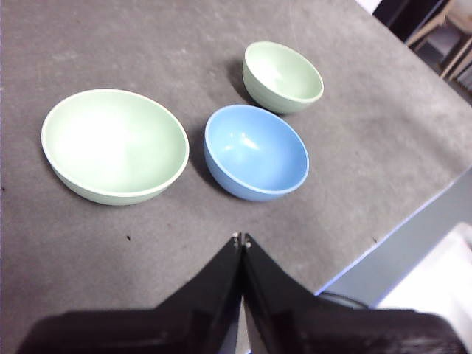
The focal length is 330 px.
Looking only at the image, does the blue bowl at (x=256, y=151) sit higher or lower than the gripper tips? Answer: Higher
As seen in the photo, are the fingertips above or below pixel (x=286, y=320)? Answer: Above
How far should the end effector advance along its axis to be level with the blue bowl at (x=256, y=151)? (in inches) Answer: 13.1 inches
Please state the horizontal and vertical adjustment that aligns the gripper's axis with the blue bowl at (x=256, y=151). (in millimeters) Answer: Right 21 millimeters, down 57 millimeters
